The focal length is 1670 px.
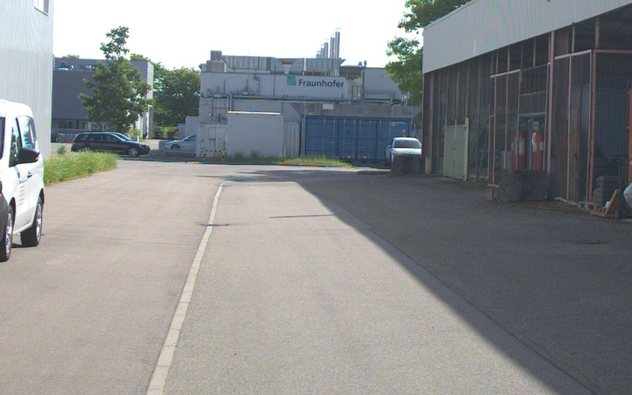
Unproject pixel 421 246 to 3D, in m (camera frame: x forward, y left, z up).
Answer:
(22.27, -1.41, -0.65)

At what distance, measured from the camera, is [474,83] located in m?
56.5

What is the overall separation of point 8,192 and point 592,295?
630cm

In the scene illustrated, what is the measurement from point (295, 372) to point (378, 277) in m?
6.83

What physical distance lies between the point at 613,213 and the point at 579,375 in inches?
809

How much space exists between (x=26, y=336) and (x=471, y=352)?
129 inches

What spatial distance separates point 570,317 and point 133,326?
368 cm

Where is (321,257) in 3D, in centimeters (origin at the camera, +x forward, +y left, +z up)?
(2060, -7, -73)

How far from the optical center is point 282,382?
34.6 feet

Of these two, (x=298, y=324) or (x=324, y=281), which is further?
(x=324, y=281)

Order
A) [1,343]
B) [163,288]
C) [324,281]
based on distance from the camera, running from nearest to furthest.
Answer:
1. [1,343]
2. [163,288]
3. [324,281]

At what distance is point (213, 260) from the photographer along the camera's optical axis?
806 inches

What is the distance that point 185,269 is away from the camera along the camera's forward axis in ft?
61.3

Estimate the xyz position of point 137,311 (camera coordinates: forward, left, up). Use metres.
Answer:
(14.33, 1.54, -0.97)

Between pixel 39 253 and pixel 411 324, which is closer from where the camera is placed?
pixel 411 324

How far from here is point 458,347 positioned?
1212 cm

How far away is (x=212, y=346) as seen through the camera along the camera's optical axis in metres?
12.3

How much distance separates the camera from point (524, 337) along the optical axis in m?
12.7

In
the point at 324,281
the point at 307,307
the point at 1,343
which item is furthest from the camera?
the point at 324,281

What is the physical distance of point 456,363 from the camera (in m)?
11.2

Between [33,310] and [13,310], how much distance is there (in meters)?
0.17

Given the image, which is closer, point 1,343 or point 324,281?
point 1,343

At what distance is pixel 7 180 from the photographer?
17.8 meters
